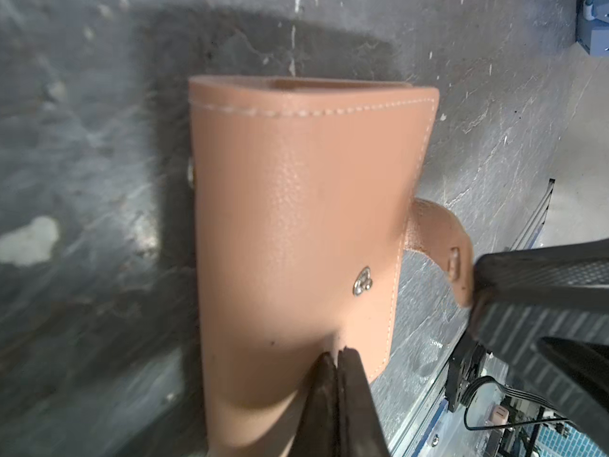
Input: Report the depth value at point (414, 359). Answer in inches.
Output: 8.1
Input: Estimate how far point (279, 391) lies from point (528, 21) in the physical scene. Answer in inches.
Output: 9.9
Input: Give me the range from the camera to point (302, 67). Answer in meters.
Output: 0.077
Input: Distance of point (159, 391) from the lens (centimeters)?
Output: 7.9
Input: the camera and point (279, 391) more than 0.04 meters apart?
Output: Yes
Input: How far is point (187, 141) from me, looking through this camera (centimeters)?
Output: 6.4
